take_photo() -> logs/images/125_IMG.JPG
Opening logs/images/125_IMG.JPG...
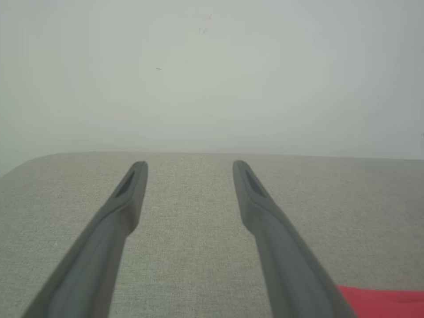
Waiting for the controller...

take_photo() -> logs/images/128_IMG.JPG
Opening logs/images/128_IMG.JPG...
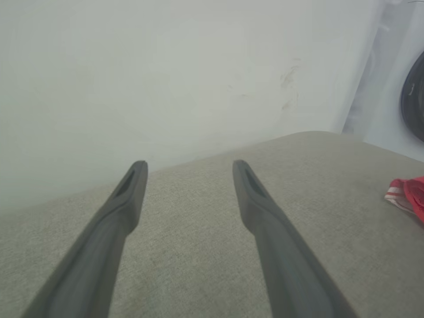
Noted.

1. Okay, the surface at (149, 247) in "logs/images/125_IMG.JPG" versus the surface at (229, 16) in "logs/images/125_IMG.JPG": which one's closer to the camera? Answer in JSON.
{"value": "surface at (149, 247) in \"logs/images/125_IMG.JPG\""}
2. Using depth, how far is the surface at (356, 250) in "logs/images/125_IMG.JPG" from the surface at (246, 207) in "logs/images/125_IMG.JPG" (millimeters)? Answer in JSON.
{"value_mm": 267}
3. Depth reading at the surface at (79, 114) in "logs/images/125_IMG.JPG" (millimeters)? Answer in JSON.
{"value_mm": 589}
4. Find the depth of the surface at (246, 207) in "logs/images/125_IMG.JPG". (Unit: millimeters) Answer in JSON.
{"value_mm": 86}
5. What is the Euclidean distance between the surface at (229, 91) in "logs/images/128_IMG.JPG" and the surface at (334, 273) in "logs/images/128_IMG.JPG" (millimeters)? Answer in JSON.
{"value_mm": 463}
